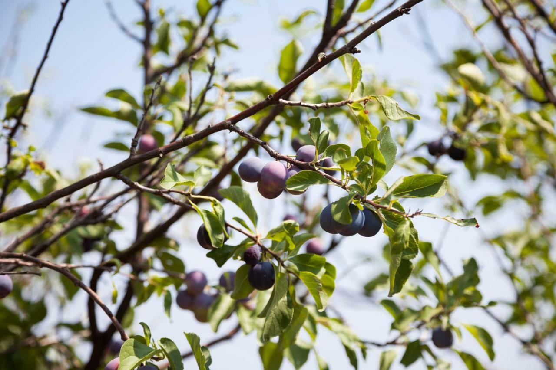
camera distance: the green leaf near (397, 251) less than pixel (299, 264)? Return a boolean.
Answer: true
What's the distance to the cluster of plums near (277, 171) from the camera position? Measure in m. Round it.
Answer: 0.69 meters
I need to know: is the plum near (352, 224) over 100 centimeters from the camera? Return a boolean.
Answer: false
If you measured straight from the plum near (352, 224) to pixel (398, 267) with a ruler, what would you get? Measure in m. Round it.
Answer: 0.06 meters
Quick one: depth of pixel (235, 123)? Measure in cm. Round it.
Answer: 71 centimeters
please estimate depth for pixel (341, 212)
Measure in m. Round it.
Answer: 0.65 meters
